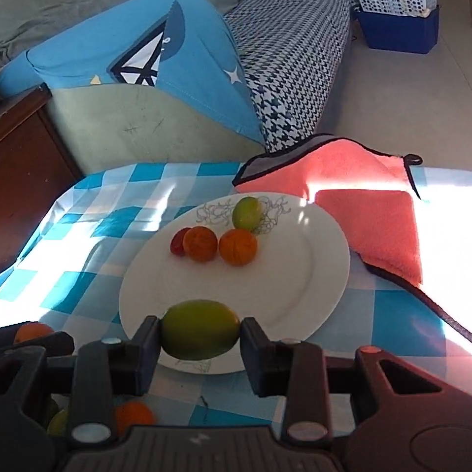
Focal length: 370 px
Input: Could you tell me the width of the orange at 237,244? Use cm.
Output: 3 cm
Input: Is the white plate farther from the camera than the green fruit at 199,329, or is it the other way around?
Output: the white plate
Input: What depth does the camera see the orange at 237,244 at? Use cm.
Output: 31 cm
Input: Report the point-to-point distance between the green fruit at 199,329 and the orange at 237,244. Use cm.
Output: 18 cm
